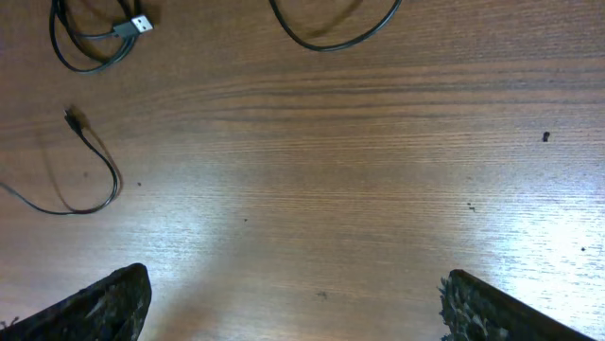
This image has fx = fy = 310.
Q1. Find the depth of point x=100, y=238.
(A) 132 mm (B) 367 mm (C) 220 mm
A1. (B)

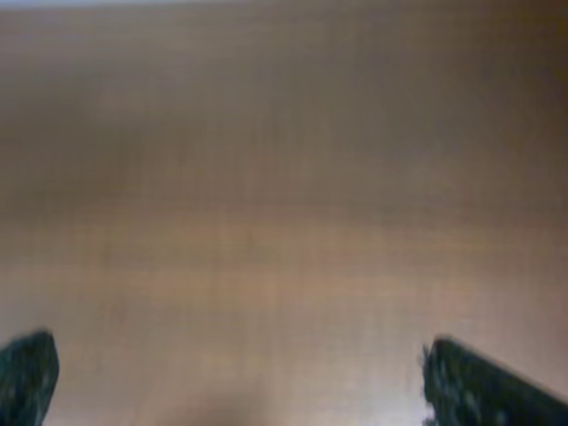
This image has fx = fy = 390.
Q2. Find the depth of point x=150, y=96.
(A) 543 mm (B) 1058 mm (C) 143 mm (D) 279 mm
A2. (A)

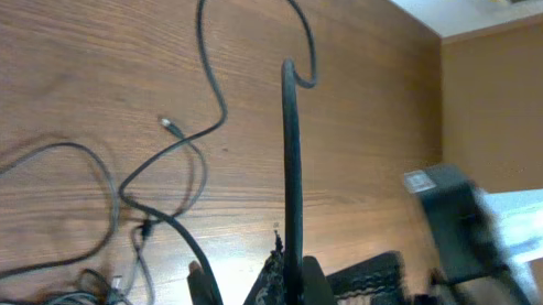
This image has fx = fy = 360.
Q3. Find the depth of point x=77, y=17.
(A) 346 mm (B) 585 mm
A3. (A)

